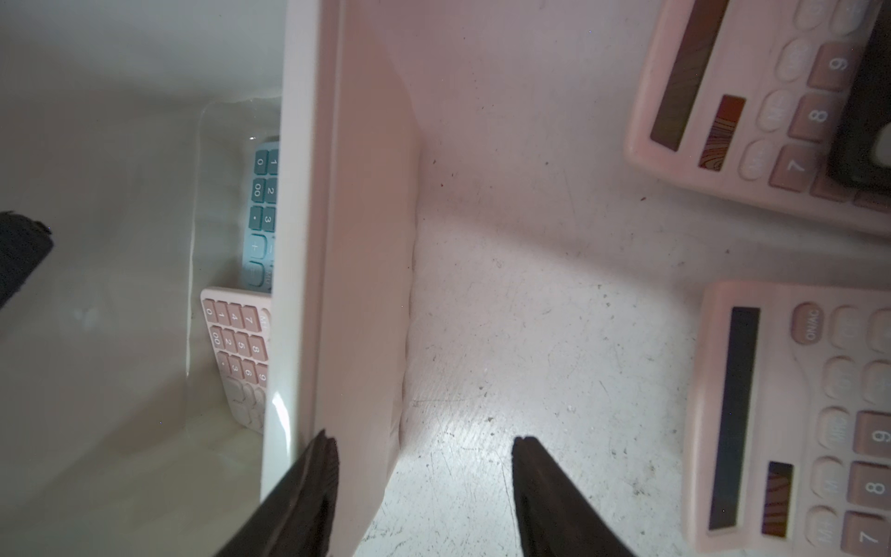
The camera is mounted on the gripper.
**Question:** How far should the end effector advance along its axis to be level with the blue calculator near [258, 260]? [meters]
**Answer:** 0.173 meters.

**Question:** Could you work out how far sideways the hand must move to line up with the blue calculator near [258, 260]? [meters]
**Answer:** Left 0.144 meters.

